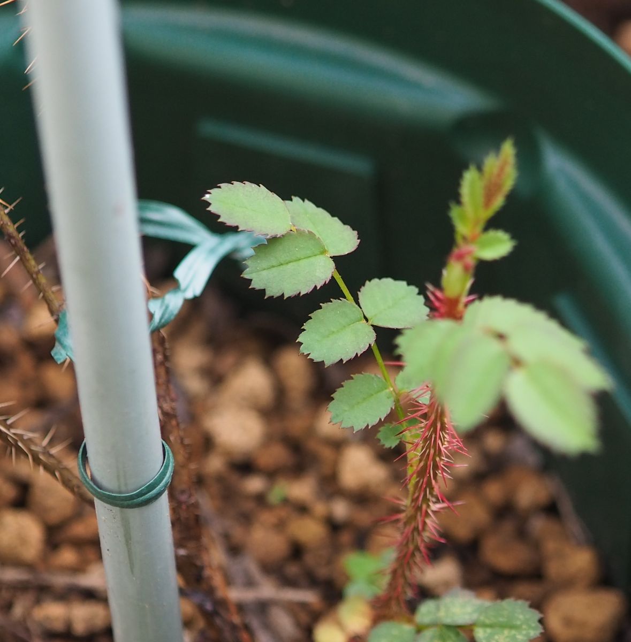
Query: Which one is closer to the lens, the green stem at (375, 351) or the small green seedling leaf at (470, 377), in this image?
(1) the green stem
(2) the small green seedling leaf
Result: (2)
Query: Length of the green leaf cluster at (312, 269) (longest side)?
(1) 0.045 m
(2) 0.005 m
(3) 0.022 m
(4) 0.010 m
Result: (1)
Query: Would you say the serrated leaf at (514, 320) or the green plastic tie at (136, 495) is farther from the camera?
(1) the serrated leaf
(2) the green plastic tie
Result: (2)
Query: Please, the length of the serrated leaf at (514, 320)?
Result: 0.015 m
Query: The green plastic tie at (136, 495) — how wide is it in reality?
Result: 0.011 m
Query: Looking at the picture, what's the actual width of the small green seedling leaf at (470, 377)?
Result: 0.012 m
Query: How much is the distance from the green plastic tie at (136, 495) to the green stem at (375, 351)?
(1) 0.026 m
(2) 0.042 m
Result: (2)
